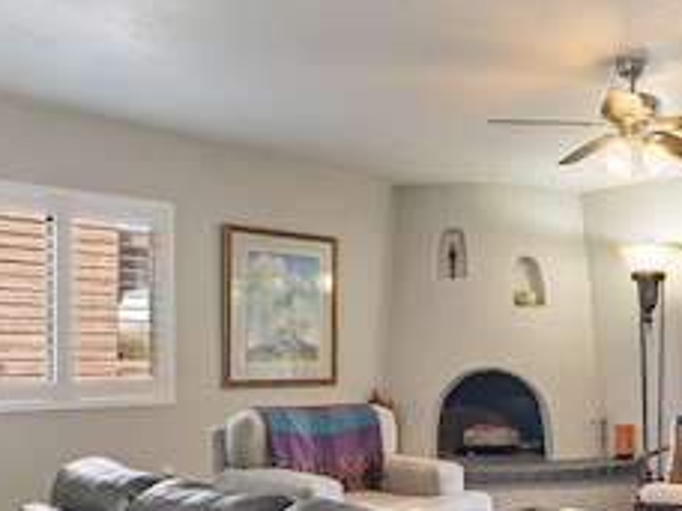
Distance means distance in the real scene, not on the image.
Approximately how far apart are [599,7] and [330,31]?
44.5 inches

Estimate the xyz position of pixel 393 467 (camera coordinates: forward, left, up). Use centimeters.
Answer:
(478, -32, -122)

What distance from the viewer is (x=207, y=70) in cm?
436

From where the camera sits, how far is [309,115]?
4975mm

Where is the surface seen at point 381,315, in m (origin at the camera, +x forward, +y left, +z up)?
(6.45, -0.35, -0.46)

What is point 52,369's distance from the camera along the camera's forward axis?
17.1 feet

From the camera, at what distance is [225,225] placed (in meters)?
5.81

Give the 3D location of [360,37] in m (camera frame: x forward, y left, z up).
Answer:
(3.71, -0.12, 0.90)

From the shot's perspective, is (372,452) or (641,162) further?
(372,452)

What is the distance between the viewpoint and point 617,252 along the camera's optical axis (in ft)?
20.6

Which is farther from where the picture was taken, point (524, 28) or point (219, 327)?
point (219, 327)

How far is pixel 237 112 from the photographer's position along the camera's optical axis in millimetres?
5059

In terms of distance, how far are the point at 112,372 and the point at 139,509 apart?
3.17 metres

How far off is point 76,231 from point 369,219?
2.01m

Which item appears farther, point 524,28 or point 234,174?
point 234,174

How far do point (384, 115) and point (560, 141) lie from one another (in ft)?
3.60

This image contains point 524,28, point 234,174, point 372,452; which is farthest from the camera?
point 234,174

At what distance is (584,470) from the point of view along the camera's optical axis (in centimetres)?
561

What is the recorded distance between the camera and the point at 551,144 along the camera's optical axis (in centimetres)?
512

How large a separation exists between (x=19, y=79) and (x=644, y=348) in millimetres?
4168

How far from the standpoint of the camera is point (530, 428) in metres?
6.33

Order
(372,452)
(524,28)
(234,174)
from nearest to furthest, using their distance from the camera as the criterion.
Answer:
(524,28) < (372,452) < (234,174)

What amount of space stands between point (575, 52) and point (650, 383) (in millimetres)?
3253
